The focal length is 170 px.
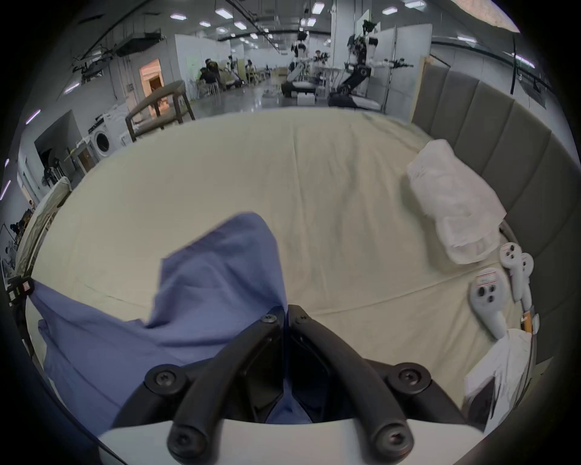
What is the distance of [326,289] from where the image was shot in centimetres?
17.4

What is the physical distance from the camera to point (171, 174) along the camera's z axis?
31.2 cm

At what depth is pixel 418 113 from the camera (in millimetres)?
529

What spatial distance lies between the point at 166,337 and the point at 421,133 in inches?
36.13

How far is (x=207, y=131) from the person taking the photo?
0.46 m

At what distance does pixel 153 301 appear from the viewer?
15.6cm

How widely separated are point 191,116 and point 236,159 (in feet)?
5.63

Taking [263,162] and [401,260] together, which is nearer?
[401,260]

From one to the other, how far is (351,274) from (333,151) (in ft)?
0.90

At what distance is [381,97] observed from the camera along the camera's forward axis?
220.1cm

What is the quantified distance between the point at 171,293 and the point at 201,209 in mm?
138

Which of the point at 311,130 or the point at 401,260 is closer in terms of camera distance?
the point at 401,260

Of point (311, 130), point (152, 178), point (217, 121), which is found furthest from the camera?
point (217, 121)

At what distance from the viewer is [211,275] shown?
160 mm

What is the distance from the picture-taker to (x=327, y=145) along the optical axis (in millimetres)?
361

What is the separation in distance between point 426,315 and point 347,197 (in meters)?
0.20

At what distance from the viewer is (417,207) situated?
243mm

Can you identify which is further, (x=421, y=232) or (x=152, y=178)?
(x=152, y=178)

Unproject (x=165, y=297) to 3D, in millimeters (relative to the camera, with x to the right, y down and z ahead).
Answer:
(-134, 68, 144)

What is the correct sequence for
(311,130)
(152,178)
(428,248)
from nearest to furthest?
(428,248) < (152,178) < (311,130)

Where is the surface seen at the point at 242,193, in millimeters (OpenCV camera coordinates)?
(-76, -63, 262)

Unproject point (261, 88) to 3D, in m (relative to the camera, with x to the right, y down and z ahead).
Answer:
(-0.942, -4.600, 4.155)

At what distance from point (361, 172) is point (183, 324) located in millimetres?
356
